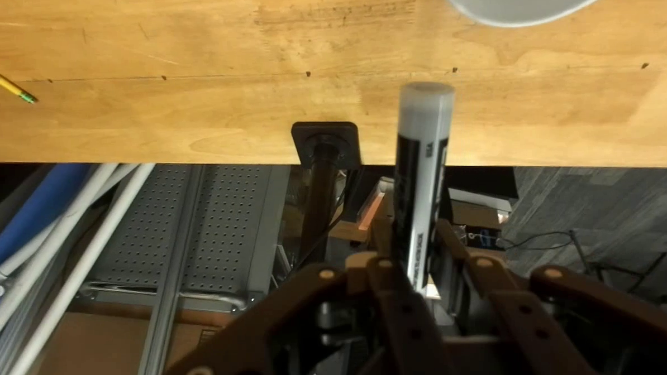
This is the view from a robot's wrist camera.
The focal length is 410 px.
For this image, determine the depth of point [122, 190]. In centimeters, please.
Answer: 112.5 cm
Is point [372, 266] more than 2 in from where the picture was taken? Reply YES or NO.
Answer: YES
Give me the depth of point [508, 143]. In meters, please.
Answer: 0.462 m
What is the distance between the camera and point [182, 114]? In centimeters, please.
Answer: 47.8 cm
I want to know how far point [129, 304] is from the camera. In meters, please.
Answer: 1.041 m
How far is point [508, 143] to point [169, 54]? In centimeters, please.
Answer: 37.2 cm
